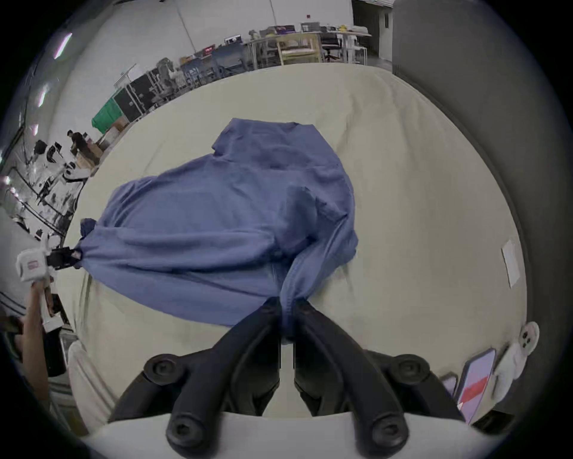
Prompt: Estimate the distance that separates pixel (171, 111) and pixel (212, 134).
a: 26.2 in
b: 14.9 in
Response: a

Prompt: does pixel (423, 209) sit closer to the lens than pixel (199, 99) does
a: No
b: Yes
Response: b

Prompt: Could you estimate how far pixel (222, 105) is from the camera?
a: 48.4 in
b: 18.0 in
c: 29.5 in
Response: b

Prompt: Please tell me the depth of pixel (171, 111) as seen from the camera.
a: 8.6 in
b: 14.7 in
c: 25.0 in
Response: c

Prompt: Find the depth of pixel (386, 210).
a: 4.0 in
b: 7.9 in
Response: b

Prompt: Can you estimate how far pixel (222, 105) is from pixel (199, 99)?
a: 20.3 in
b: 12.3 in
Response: b

